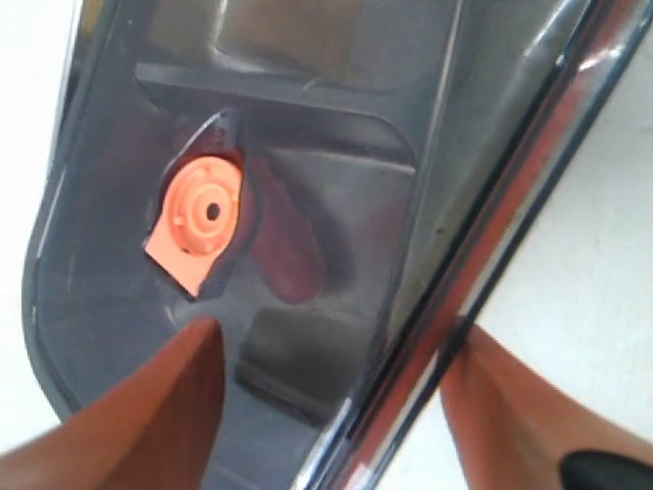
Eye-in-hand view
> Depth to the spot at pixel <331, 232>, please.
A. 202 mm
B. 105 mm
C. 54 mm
A
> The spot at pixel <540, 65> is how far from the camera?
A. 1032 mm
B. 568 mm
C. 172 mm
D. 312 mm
C
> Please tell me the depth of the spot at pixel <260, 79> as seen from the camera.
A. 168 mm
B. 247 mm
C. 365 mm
A
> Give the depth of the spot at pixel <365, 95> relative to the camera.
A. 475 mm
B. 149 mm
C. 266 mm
B
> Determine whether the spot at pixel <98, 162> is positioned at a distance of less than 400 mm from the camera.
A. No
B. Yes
B
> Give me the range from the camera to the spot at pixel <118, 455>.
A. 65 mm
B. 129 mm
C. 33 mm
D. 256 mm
A
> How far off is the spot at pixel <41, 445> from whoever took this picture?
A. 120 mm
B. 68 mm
B
